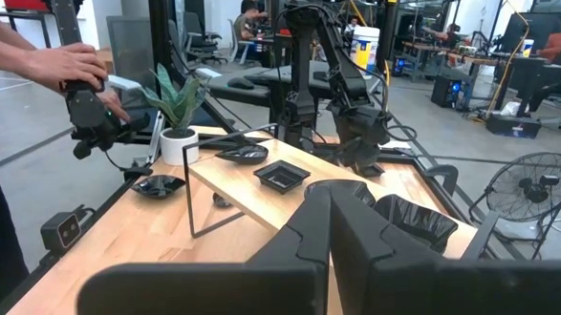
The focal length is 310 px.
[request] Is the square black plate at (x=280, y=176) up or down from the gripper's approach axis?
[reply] You'd move down.
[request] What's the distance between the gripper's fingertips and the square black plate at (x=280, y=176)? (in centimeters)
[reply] It's 35.0 centimeters.
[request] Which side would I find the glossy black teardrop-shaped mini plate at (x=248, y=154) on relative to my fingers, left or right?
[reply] Pretty sure it's left.
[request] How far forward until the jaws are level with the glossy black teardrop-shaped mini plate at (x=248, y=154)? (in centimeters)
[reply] Approx. 37.8 centimeters.
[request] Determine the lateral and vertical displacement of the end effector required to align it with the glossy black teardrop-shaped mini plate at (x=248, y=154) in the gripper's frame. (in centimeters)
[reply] Go 9.6 centimeters left and 13.8 centimeters down.
